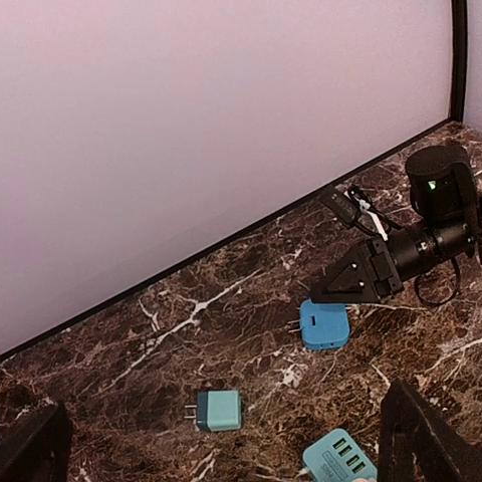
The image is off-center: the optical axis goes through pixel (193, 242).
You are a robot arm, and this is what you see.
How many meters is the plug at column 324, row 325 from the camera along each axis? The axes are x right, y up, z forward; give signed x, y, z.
0.153, -0.098, 0.379
